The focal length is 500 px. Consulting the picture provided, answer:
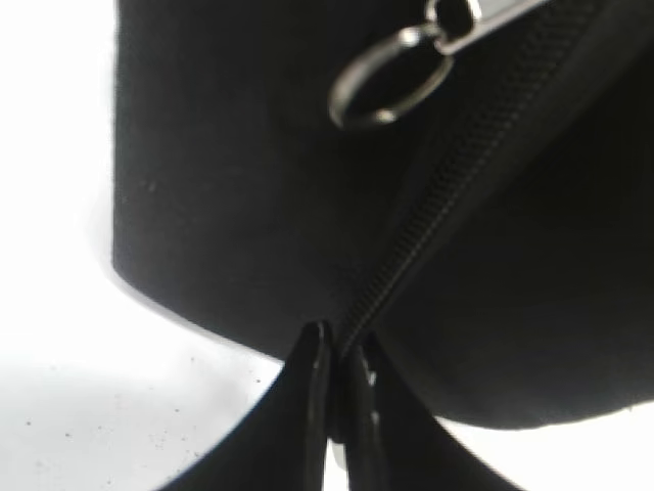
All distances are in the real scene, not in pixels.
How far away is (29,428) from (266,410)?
0.386ft

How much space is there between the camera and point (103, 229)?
0.184 meters

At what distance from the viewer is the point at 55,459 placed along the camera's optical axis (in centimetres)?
15.7

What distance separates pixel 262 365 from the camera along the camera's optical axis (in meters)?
0.179

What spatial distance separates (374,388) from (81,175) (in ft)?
0.490

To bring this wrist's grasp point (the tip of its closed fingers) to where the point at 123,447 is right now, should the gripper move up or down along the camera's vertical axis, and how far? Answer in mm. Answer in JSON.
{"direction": "down", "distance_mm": 34}

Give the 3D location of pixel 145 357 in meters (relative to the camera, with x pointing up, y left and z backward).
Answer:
(-0.044, 0.062, -0.172)

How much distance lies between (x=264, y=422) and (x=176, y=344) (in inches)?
4.22

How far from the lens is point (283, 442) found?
72 mm

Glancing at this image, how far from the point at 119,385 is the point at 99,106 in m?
0.107

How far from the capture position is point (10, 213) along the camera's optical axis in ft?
0.587

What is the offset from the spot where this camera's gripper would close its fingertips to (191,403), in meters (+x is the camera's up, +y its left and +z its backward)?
(-0.023, 0.048, -0.050)

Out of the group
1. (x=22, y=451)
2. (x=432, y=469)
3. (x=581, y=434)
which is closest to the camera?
(x=432, y=469)

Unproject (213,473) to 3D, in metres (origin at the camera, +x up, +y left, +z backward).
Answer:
(-0.031, 0.014, -0.064)

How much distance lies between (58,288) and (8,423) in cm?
4.4

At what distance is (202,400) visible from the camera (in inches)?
6.74

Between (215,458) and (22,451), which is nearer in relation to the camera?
(215,458)

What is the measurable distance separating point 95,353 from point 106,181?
0.063m

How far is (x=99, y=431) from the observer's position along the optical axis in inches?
6.37

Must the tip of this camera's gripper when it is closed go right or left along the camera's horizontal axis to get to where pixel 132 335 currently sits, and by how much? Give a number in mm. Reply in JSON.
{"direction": "left", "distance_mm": 69}

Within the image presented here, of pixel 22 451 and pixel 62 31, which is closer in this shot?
pixel 22 451

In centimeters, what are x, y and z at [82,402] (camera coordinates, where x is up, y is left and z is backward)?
(-5.6, 7.9, -16.4)

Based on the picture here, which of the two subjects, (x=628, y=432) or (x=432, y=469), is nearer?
(x=432, y=469)

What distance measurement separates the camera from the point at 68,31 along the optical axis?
20.7 cm

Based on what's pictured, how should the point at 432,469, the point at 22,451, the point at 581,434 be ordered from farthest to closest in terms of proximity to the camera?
the point at 581,434 > the point at 22,451 > the point at 432,469

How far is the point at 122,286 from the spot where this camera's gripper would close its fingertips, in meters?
0.096

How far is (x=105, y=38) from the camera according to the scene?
0.690 ft
